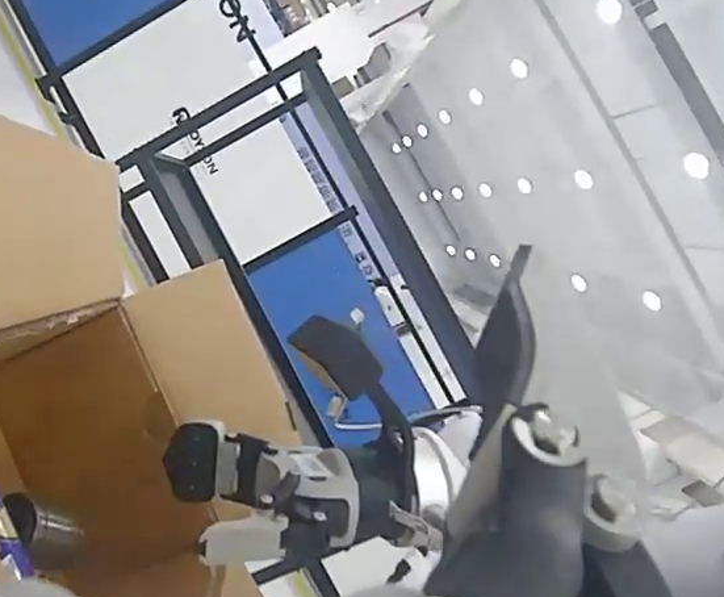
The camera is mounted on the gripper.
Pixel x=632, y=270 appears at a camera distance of 7.19 m.
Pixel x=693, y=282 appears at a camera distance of 6.85 m.
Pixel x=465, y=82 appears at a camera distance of 6.66 m.
